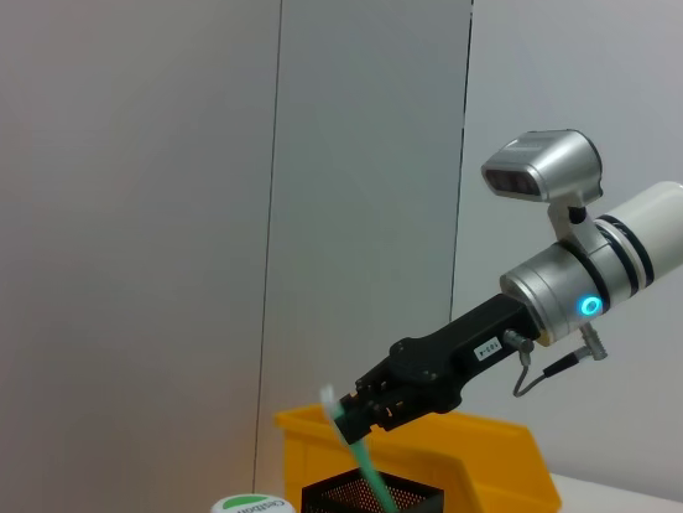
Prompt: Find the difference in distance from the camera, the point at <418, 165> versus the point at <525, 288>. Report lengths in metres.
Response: 0.454m.

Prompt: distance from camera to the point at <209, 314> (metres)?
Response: 0.665m.

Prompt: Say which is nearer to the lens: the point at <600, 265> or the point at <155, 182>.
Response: The point at <600, 265>.

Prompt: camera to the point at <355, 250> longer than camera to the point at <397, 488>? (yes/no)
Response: Yes.

